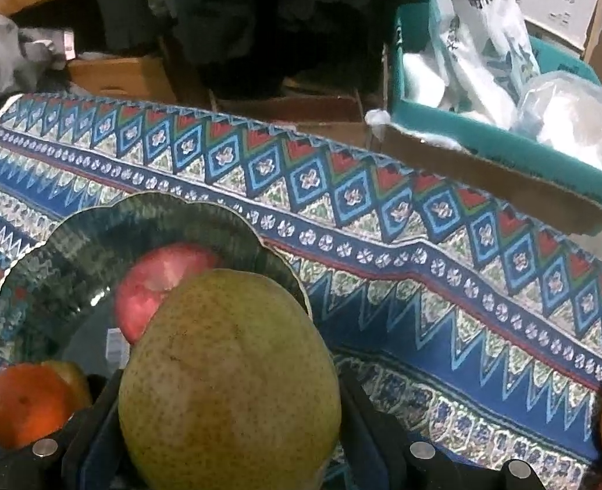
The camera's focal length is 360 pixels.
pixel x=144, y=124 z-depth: 0.306 m
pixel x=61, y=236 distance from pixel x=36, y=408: 0.165 m
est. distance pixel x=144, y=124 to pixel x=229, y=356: 0.297 m
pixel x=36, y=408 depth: 0.101 m
